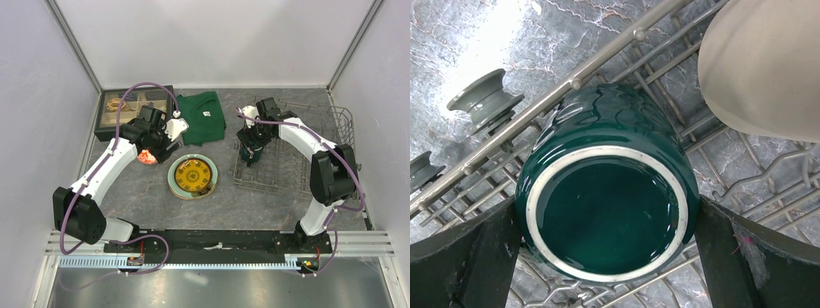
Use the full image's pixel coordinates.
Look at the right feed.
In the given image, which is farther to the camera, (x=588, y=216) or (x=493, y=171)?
(x=493, y=171)

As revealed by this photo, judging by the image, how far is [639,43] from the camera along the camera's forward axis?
18.7 cm

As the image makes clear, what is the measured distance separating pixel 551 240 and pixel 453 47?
148mm

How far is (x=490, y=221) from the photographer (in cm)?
10.6

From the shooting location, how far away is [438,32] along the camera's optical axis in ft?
0.613

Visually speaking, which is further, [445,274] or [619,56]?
[619,56]

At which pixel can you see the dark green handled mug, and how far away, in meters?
(607, 219), 0.126 meters

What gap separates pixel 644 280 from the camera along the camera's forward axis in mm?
254

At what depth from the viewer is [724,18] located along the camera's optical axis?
0.154 m

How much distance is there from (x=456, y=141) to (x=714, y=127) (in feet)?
0.615

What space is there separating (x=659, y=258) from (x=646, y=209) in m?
0.026

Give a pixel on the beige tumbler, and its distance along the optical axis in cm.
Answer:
(779, 56), 10.6 cm

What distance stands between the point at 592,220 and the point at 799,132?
93mm

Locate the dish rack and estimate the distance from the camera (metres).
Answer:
(574,81), 0.106 metres

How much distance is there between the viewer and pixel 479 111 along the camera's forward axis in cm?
11.8

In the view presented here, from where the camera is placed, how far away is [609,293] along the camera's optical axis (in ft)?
0.849

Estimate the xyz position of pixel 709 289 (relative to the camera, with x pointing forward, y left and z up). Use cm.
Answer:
(12.2, -4.0, -5.8)

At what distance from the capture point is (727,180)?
220 mm

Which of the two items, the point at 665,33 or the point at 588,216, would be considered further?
the point at 665,33

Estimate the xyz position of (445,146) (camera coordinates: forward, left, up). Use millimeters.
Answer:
(214, 126, 6)
